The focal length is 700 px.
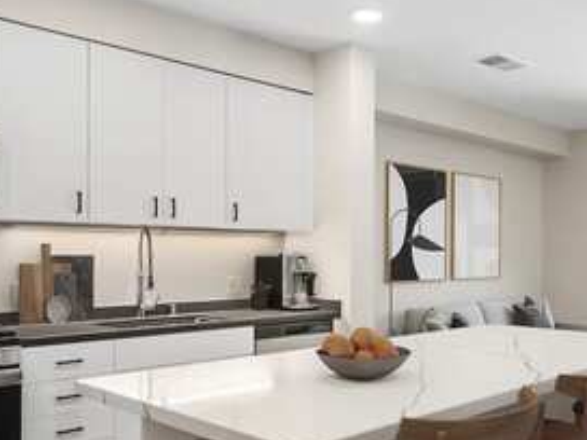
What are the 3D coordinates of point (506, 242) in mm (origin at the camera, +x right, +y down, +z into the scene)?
(2200, 234, 7040)

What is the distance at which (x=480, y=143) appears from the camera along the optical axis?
261 inches

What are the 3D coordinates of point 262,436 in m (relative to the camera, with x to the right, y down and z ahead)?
(-0.06, 0.47, 1.52)

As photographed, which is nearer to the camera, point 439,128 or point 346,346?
point 346,346

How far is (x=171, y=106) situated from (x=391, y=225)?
2.44 m

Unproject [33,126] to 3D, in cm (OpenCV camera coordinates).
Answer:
(-123, -44, 360)

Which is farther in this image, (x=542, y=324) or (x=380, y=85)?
(x=542, y=324)

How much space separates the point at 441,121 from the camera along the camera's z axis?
5.81 m

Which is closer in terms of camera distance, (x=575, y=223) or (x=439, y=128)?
(x=439, y=128)

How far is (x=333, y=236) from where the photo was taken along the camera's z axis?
4.64 meters

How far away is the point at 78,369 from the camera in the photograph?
3419 millimetres

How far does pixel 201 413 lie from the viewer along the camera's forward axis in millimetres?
1740

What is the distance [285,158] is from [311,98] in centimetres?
49

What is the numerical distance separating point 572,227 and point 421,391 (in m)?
5.94

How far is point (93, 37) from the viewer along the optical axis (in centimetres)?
383

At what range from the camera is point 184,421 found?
173cm

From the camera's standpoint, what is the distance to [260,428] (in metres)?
1.60

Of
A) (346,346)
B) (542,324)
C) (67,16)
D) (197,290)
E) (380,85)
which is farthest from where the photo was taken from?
(542,324)

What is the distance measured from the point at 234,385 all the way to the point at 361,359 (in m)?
0.38

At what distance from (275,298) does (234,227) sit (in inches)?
24.1

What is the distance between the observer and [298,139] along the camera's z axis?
15.3 ft

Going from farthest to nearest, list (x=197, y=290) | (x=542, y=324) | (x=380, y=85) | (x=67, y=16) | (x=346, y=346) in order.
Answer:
(x=542, y=324) → (x=380, y=85) → (x=197, y=290) → (x=67, y=16) → (x=346, y=346)

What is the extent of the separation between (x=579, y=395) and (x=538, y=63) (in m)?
3.48
